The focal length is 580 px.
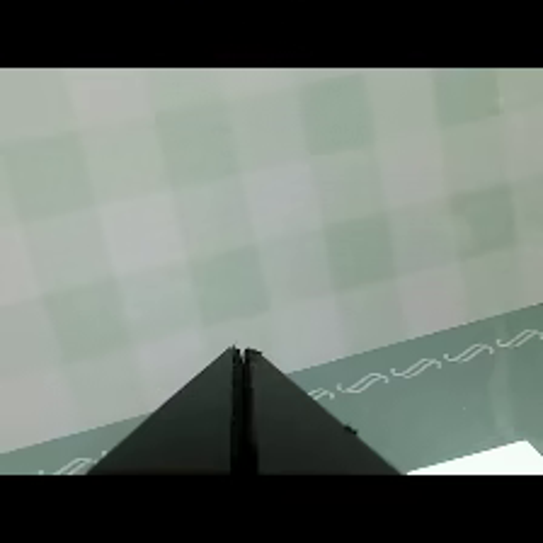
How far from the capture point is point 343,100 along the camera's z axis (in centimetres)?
32.0

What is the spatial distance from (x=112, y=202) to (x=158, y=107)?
0.055 metres

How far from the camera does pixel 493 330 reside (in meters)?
0.359

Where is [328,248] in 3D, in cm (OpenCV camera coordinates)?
(4.3, -1.8, 33.1)

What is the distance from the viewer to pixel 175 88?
0.996ft

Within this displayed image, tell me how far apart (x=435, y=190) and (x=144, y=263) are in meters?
0.171

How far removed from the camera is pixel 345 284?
33.7 centimetres

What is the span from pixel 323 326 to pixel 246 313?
0.047 metres

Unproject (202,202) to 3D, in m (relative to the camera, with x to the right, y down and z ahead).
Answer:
(-0.027, -0.042, 0.313)

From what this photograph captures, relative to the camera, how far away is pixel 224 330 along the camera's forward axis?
0.327 metres

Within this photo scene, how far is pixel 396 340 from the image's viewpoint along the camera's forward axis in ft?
1.141

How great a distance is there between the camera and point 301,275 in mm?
331

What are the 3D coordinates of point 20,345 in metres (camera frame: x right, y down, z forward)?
(-0.123, 0.034, 0.308)

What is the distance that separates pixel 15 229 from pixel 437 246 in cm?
23.5

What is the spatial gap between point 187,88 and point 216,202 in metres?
0.061

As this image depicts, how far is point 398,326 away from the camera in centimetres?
34.7

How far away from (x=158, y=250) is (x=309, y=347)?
103 mm

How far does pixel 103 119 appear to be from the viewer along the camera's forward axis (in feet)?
0.983
